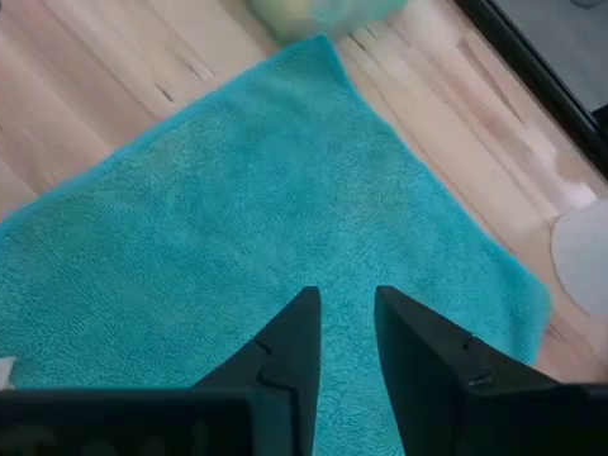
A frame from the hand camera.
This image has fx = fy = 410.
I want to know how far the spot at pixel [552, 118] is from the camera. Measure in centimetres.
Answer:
about 41.1 cm
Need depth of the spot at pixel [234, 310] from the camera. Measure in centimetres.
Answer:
about 23.2 cm
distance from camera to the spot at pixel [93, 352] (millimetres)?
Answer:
about 199 mm
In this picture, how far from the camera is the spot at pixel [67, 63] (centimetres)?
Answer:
about 23.6 cm
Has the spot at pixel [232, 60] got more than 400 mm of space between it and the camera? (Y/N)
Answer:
N
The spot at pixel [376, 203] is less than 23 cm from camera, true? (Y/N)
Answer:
N
